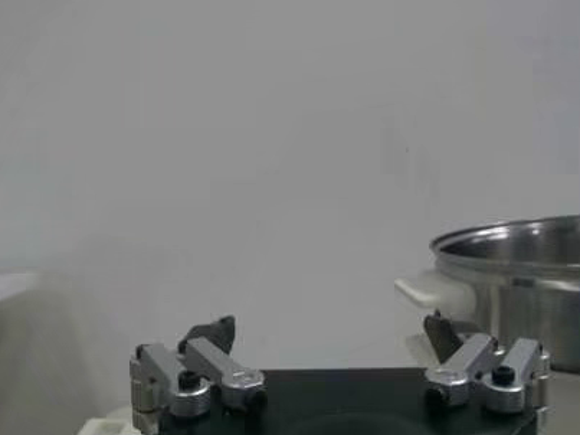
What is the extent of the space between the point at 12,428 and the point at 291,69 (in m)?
0.649

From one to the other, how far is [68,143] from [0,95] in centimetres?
10.9

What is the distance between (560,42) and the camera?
0.659 metres

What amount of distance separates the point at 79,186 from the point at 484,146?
57.1cm

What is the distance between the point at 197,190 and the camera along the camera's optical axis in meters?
0.666

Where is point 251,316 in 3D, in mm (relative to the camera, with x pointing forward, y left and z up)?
(684, 55, -141)

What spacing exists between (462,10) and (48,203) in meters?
0.635

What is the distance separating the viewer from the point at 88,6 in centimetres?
64.1

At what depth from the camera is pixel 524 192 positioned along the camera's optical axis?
0.677 metres

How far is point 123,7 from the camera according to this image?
2.108 feet

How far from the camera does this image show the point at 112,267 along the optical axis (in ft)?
2.208

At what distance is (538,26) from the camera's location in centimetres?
65.7

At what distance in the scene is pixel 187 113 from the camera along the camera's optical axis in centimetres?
65.6

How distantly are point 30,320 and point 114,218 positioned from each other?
0.189 m

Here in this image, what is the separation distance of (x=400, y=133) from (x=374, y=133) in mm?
37

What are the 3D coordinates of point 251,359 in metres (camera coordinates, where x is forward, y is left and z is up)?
(0.692, 0.056, -0.206)

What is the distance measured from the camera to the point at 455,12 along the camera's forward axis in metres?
0.653

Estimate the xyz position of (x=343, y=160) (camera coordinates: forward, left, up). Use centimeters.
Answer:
(66.7, -7.5, 8.0)
